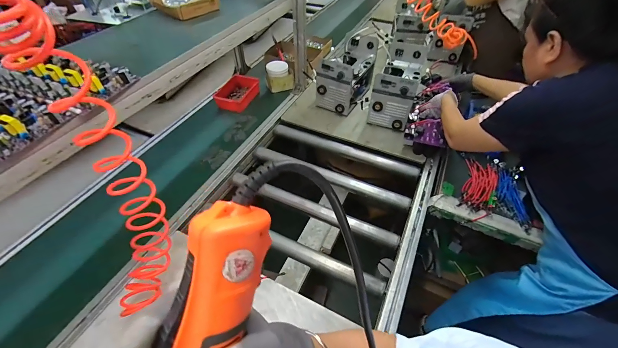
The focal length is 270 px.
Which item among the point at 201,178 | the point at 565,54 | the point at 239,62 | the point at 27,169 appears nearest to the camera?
the point at 27,169

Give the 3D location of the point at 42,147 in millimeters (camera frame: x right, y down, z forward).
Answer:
(-460, -45, 472)

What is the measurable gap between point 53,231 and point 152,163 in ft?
1.11

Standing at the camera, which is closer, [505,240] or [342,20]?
[505,240]

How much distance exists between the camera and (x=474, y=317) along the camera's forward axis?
0.77 meters

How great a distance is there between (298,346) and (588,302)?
0.63 metres

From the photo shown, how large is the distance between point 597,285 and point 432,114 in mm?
672

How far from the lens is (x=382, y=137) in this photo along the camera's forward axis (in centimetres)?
107.7

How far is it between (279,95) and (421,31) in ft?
2.54

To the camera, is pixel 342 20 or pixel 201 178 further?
pixel 342 20

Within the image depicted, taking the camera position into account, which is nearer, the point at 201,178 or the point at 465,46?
the point at 201,178

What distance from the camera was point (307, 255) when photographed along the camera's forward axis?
2.479 ft

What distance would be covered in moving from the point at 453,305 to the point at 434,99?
28.45 inches

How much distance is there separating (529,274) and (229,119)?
3.656 feet

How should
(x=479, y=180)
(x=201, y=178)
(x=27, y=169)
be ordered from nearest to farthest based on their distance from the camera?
1. (x=27, y=169)
2. (x=479, y=180)
3. (x=201, y=178)

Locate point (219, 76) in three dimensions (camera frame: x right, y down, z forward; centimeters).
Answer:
(-42.2, -45.6, 128.1)

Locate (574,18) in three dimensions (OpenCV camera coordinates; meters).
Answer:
(0.585, -0.343, 0.602)

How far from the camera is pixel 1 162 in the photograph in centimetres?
43.1

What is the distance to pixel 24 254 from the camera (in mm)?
758

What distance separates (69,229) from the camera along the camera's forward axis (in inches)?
32.59

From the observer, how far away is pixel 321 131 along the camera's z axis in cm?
112.3

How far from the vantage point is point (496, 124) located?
0.65 metres

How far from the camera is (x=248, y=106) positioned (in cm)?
120.1
